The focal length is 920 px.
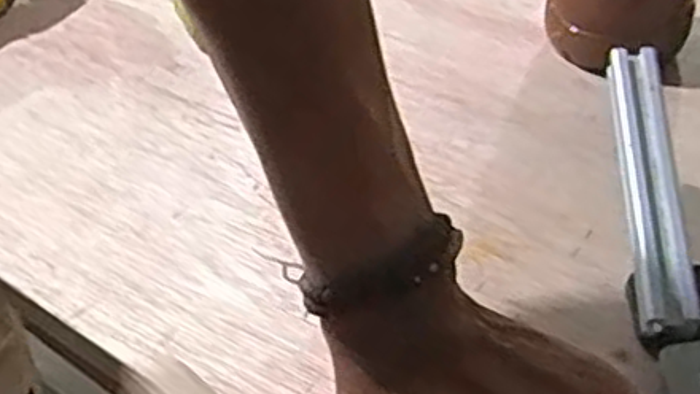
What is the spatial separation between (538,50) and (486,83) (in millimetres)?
59

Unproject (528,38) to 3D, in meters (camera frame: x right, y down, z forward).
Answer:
(0.114, -0.101, 0.583)

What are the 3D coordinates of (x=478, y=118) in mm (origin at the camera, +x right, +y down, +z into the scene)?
(70, -43, 506)

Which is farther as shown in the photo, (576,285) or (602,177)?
(602,177)

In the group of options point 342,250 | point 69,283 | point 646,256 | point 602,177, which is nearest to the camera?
point 342,250

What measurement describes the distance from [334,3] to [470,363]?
0.121m

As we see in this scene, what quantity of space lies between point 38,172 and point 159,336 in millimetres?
142

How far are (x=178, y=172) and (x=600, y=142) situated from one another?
22.2 centimetres

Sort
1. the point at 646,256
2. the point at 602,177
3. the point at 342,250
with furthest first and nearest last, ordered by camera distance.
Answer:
1. the point at 602,177
2. the point at 646,256
3. the point at 342,250

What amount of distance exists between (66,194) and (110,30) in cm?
17.5

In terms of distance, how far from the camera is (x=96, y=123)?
514 millimetres

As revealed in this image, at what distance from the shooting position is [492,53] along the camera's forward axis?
0.568m

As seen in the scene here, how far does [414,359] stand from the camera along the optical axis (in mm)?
294

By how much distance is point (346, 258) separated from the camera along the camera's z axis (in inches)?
11.46

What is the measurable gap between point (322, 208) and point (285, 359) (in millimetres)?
109

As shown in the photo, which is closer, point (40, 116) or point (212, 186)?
point (212, 186)

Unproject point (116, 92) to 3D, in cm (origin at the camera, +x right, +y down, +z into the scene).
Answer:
(-13.8, -6.2, 54.0)

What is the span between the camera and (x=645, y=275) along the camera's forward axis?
0.367m

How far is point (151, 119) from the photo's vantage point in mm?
515

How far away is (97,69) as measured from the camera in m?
0.563

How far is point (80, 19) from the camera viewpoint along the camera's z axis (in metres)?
0.614

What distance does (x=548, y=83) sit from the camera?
544 mm
